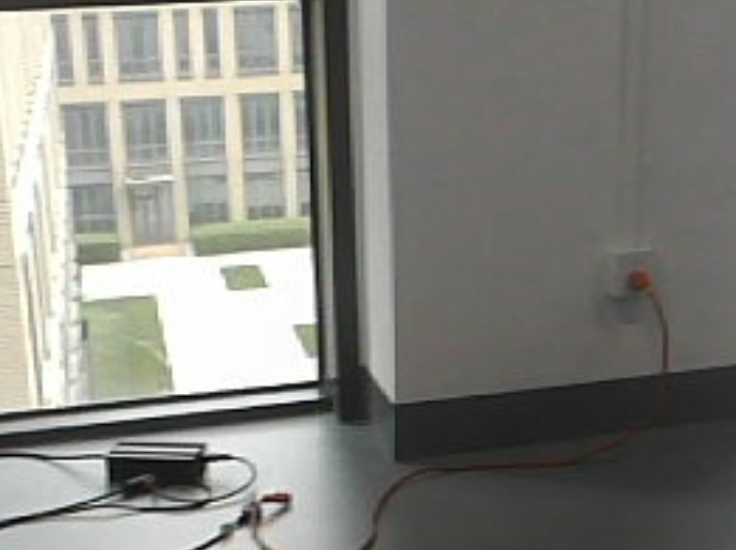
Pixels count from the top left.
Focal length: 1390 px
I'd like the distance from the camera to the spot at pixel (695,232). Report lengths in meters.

2.484

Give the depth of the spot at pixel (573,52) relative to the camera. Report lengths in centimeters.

236.5

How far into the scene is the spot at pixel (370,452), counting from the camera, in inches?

96.9

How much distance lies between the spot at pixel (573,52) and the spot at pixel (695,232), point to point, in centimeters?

40.0

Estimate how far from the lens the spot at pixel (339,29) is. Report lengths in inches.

96.6

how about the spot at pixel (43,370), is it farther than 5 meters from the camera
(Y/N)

N

